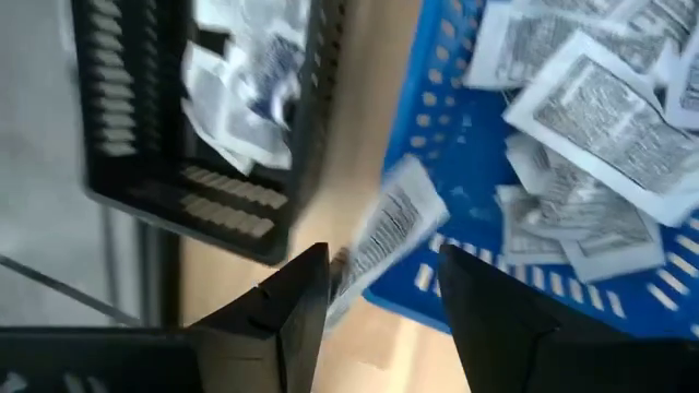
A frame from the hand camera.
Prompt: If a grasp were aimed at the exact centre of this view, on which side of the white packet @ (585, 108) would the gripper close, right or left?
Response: left

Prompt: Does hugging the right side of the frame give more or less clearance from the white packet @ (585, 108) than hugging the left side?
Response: less

